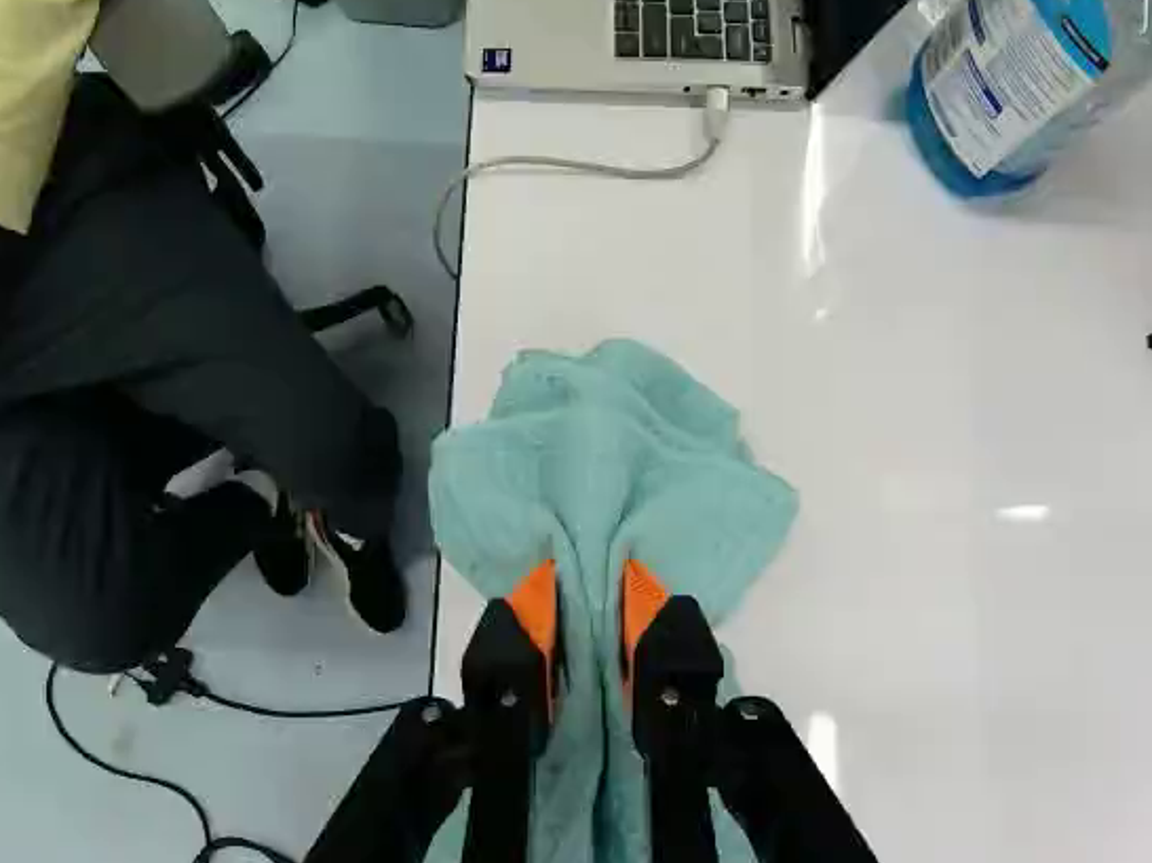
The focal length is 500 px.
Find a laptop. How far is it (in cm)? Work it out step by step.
Pixel: (762, 32)
Edge pixels: (467, 35), (870, 35)
Apparent span = 870 - 467 = 403 px
Actual span ~ 24.6 cm
Depth = focal length * actual span / apparent span = 500 * 24.6 / 403 = 30.5 cm
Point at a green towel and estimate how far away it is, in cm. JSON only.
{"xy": [608, 458], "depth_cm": 18.1}
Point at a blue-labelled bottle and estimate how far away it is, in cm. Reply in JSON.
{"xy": [1043, 47], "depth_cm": 24.0}
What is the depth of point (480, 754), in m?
0.112
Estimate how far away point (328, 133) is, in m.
1.158
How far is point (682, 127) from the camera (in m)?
0.328
